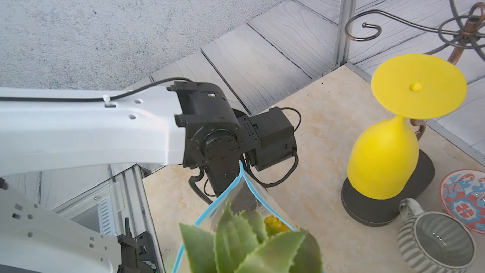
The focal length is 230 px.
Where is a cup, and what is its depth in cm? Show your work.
Position in the image: (437, 245)
Endpoints: (418, 272), (444, 213)
Apparent span = √((444 - 418)² + (272 - 213)²) = 64 px
Actual span ≈ 10.2 cm
Distance from the camera = focal length × actual span / apparent span = 230 × 10.2 / 64 = 36.7 cm
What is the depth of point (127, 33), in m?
0.486
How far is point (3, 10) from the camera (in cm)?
38.1
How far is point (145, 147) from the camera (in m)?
0.220
